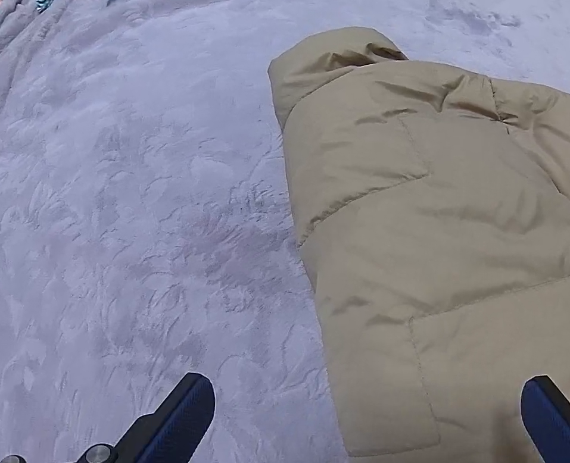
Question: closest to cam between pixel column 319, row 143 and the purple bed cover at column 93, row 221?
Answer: pixel column 319, row 143

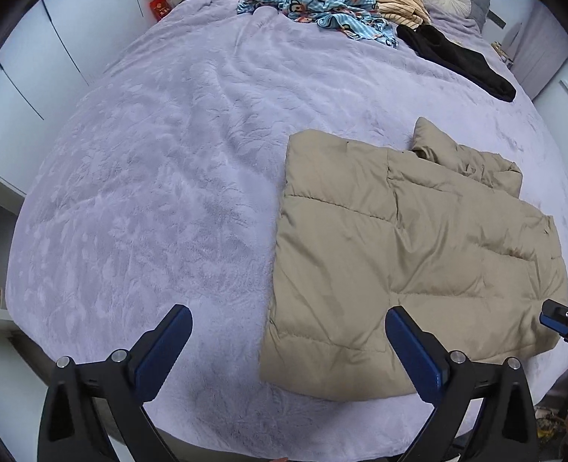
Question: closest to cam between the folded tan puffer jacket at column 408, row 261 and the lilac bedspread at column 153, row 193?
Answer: folded tan puffer jacket

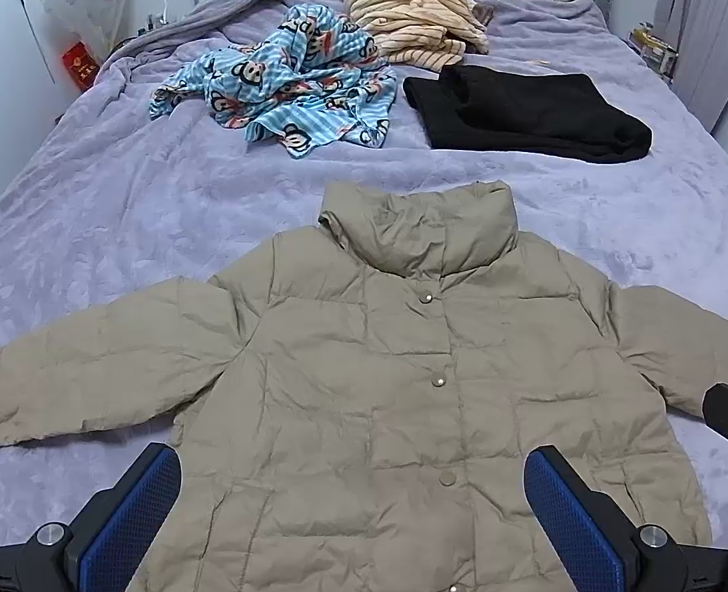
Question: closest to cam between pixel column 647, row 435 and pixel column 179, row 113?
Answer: pixel column 647, row 435

